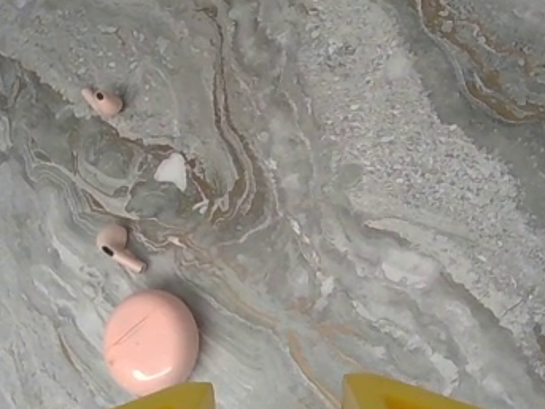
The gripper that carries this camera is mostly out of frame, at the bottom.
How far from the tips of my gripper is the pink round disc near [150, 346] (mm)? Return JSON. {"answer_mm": 206}
